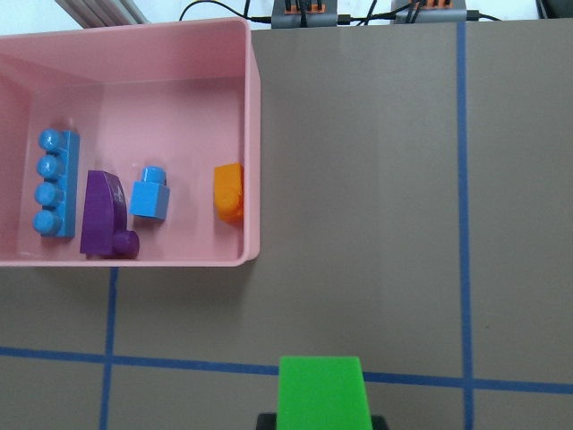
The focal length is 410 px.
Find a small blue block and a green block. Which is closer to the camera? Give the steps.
Small blue block: at (55, 221), depth ≈ 47.2 cm
Green block: at (320, 389), depth ≈ 15.4 cm
Compare the depths: 15.4 < 47.2
Closer to the camera: green block
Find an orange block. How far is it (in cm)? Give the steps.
Location: (227, 194)
Opposite edges: (228, 165), (228, 222)
Span in pixels = 222 - 165 = 57 px
Actual span ≈ 6.5 cm
Depth = focal length * actual span / span in pixels = 410 * 6.5 / 57 = 46.8 cm
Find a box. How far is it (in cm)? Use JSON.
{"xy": [164, 96], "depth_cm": 51.3}
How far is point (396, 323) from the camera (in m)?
0.441
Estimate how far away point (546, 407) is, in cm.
41.1
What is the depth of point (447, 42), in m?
0.479
